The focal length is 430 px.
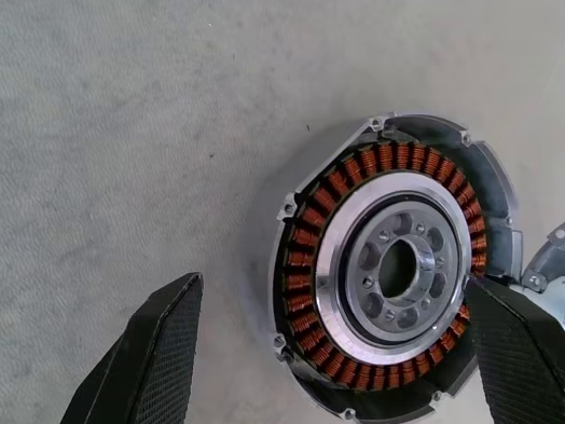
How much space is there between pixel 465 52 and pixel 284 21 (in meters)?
0.09

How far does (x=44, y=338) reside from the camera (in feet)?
0.35

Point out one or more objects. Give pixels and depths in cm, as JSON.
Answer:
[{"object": "motor housing", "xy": [387, 282], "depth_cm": 14.4}]

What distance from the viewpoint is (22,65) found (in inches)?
4.16

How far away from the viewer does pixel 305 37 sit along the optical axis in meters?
0.14

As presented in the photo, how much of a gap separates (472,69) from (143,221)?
0.15 m

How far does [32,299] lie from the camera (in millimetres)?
107

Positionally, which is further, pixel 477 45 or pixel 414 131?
pixel 477 45

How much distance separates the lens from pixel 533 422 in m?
0.07

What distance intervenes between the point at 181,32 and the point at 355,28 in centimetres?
6.5

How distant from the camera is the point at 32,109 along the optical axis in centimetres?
10.7

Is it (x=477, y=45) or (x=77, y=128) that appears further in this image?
(x=477, y=45)

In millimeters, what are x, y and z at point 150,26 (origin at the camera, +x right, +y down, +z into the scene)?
(-37, -52, 120)

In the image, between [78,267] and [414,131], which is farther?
[414,131]

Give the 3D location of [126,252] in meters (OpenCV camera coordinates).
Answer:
(-0.043, 0.011, 0.118)

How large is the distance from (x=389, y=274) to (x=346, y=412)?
0.05 m

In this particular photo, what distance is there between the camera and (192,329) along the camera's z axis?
0.309 feet

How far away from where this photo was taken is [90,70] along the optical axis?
113mm
